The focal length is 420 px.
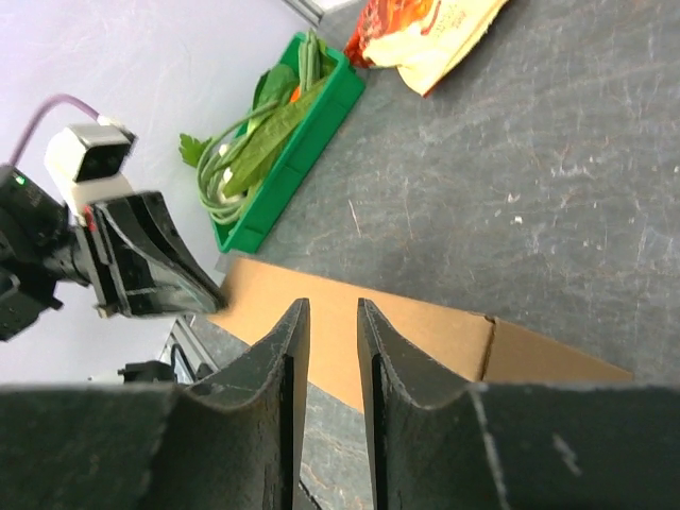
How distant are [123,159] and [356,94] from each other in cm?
39.6

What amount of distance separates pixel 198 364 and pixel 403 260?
0.47 metres

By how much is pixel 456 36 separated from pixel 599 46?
0.16 m

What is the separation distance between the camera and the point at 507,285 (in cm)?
36.6

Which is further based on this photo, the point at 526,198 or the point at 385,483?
the point at 526,198

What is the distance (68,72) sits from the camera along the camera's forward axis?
0.70 meters

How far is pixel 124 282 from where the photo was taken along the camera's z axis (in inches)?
13.38

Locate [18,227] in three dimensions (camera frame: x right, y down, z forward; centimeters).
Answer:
(-26.8, -2.3, 34.4)

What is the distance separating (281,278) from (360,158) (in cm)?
34.2

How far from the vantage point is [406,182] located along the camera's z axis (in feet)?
1.66

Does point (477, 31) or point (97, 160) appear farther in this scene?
point (477, 31)

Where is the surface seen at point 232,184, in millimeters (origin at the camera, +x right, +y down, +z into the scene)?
(-160, -108, 628)

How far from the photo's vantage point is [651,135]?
316mm

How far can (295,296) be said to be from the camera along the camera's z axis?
273 mm

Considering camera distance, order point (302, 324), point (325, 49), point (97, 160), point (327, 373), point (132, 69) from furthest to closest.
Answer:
point (132, 69) → point (325, 49) → point (97, 160) → point (327, 373) → point (302, 324)

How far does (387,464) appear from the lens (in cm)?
7.8

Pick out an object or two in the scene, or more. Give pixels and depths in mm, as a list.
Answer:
- box (425,340): 188 mm

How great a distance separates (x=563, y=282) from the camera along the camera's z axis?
13.00 inches
